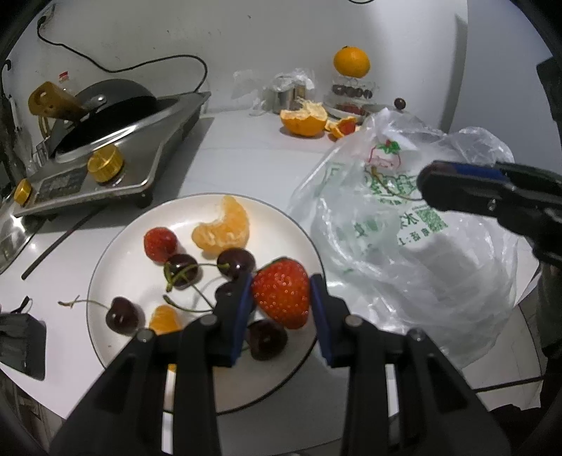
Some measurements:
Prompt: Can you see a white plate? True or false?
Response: True.

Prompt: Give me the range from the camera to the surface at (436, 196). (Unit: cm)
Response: 8.5

